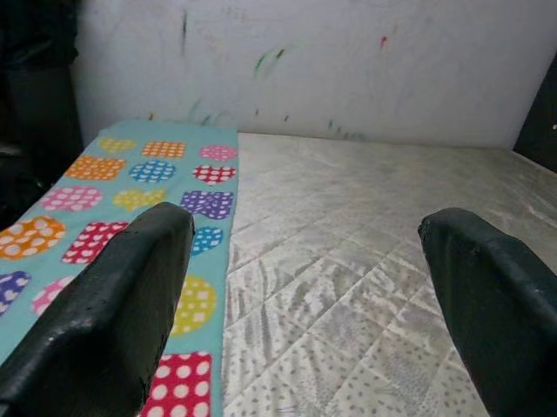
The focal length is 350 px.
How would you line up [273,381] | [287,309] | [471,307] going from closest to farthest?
[471,307]
[273,381]
[287,309]

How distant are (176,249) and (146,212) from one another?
0.012 m

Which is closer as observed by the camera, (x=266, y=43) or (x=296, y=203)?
(x=296, y=203)

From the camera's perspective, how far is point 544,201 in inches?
45.69

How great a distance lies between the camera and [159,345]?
0.079 metres

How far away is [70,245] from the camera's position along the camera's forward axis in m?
0.706

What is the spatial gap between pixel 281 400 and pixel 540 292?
0.491 metres

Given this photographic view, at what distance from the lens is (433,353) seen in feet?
1.881

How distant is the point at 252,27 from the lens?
1.284 m

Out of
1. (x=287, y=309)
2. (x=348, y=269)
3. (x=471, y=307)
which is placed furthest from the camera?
(x=348, y=269)

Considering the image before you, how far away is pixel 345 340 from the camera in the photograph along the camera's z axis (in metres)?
0.580

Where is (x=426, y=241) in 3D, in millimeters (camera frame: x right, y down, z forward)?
(43, 11, 104)

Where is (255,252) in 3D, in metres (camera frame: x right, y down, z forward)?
(-0.051, 0.103, 0.757)

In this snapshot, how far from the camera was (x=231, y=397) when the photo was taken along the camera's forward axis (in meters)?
0.476

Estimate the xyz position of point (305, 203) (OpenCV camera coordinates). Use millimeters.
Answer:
(73, -1, 972)

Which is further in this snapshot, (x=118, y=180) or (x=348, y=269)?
(x=118, y=180)

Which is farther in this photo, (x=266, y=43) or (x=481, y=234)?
(x=266, y=43)

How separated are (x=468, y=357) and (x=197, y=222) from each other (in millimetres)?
779

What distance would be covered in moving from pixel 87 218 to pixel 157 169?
0.289 metres

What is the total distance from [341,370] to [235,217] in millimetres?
451

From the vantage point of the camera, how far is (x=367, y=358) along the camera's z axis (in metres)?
0.554

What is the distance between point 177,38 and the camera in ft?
4.172

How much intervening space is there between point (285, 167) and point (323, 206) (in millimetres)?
262
